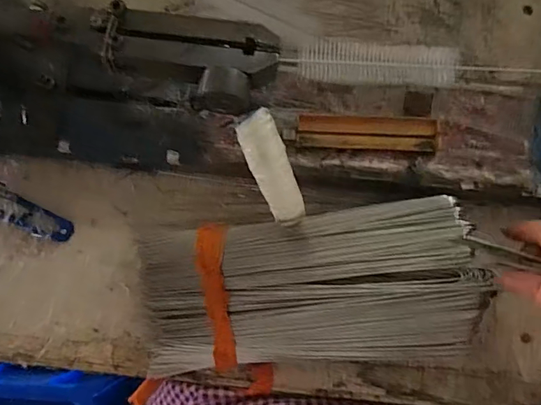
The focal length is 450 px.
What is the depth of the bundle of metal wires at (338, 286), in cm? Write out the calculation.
Opposite edges: (150, 320), (490, 273)
Real span ≈ 27.7 cm
Apparent span = √((490 - 150)² + (320 - 273)²) = 343 px
Distance from the camera = focal length · real span / apparent span = 450 · 27.7 / 343 = 36.3 cm
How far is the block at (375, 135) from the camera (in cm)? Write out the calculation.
Opposite edges: (296, 131), (437, 136)
Real span ≈ 11.8 cm
Apparent span = √((437 - 296)² + (136 - 131)²) = 141 px
Distance from the camera = focal length · real span / apparent span = 450 · 11.8 / 141 = 37.7 cm
